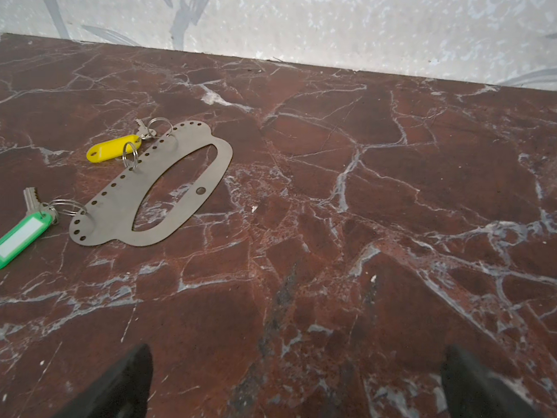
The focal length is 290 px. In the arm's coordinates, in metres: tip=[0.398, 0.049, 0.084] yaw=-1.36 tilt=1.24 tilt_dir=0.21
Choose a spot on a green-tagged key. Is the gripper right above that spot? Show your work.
Green-tagged key: at (17, 239)
Spot straight below the gripper: (290, 405)
Error right in the picture ≈ -0.197 m
Error up in the picture ≈ 0.093 m
Picture right, in the arm's axes = (cos(yaw), sin(yaw)) = (cos(-1.36), sin(-1.36)) = (0.209, -0.978)
Picture up, in the arm's axes = (-sin(yaw), cos(yaw)) = (0.978, 0.209)
Move = error right × picture right + error up × picture up = -0.197 × (0.209, -0.978) + 0.093 × (0.978, 0.209) = (0.050, 0.212) m
New position = tip + move = (0.398, 0.049) + (0.050, 0.212) = (0.448, 0.261) m
Distance to move = √(0.050² + 0.212²) = 0.218 m
Lined up (within 0.02 m)? 0.218 ≥ 0.02, so no
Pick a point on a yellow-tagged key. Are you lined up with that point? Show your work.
Yellow-tagged key: at (113, 147)
Spot straight below the gripper: (290, 405)
Error right in the picture ≈ -0.164 m
Error up in the picture ≈ 0.186 m
Picture right, in the arm's axes = (cos(yaw), sin(yaw)) = (cos(-1.36), sin(-1.36)) = (0.209, -0.978)
Picture up, in the arm's axes = (-sin(yaw), cos(yaw)) = (0.978, 0.209)
Move = error right × picture right + error up × picture up = -0.164 × (0.209, -0.978) + 0.186 × (0.978, 0.209) = (0.148, 0.199) m
New position = tip + move = (0.398, 0.049) + (0.148, 0.199) = (0.546, 0.248) m
Distance to move = √(0.148² + 0.199²) = 0.248 m
Lined up (within 0.02 m)? 0.248 ≥ 0.02, so no
